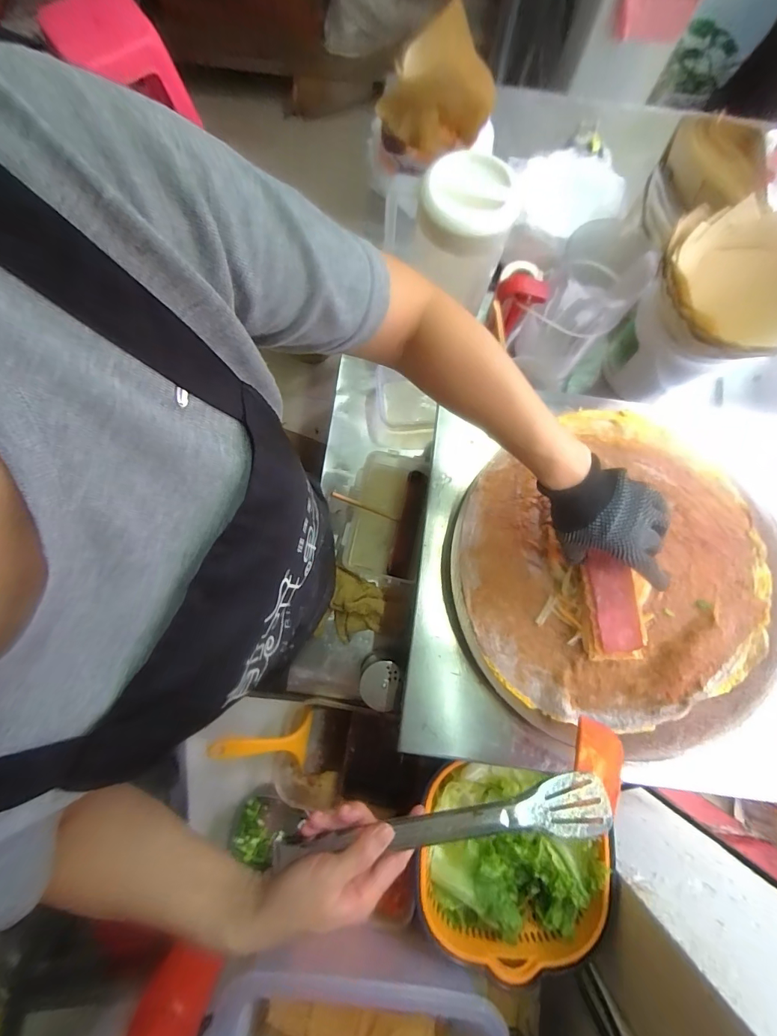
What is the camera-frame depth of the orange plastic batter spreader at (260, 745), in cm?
57.9
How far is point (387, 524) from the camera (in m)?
0.661
